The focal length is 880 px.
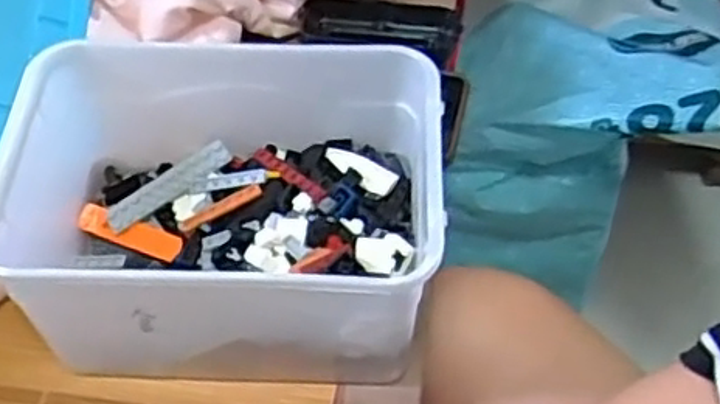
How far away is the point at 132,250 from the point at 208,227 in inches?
2.03

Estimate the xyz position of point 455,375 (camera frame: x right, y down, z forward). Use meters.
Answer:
(0.054, 0.098, 0.501)

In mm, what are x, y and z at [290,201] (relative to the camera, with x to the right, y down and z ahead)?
(-37, 0, 474)

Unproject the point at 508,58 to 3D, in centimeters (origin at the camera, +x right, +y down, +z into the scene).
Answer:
(11.8, -11.4, 70.2)

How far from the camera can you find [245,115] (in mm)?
502

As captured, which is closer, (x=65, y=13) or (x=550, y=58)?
(x=65, y=13)

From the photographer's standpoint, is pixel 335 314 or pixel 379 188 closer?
pixel 335 314

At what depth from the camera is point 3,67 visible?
1.777 feet

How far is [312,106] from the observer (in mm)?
493

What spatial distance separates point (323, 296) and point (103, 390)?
161 millimetres

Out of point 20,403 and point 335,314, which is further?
point 20,403

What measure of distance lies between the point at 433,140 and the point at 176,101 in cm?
15.1

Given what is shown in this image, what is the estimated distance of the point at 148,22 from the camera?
0.580 metres

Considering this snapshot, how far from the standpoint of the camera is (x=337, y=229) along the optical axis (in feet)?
1.520

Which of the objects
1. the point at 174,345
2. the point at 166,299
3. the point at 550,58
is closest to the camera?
the point at 166,299

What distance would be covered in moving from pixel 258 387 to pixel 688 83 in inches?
13.60

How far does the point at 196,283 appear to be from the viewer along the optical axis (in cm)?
38.5

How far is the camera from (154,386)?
0.474 m

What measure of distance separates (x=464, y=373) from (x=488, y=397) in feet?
0.060

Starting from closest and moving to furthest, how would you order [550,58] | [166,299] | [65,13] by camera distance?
[166,299]
[65,13]
[550,58]

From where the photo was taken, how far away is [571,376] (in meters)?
0.492

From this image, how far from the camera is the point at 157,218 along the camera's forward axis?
1.663 feet
